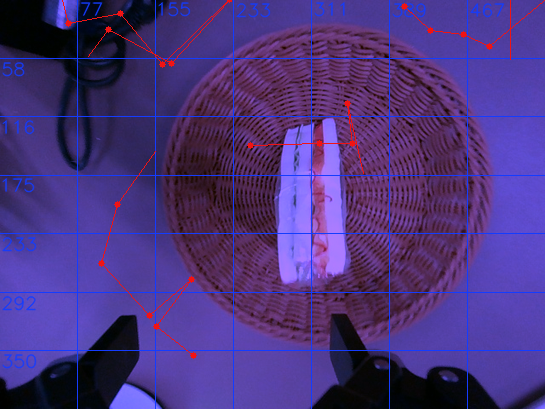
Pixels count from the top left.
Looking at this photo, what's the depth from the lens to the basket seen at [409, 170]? 31.1 centimeters
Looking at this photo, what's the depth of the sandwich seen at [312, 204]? 25.5 centimeters
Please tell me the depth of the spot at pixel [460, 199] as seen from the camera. 27.9 centimeters
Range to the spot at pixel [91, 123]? 38.5 centimeters
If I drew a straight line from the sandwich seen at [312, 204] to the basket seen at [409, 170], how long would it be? 11.7 centimeters
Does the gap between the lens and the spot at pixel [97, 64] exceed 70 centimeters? no
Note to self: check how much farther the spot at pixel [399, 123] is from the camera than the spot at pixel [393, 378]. 20.8 centimeters
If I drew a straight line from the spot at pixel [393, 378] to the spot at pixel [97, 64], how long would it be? 39.7 centimeters
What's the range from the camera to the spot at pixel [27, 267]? 45.0 centimeters
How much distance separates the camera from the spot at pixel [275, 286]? 36.0 centimeters
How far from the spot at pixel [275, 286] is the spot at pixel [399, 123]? 20.7 centimeters
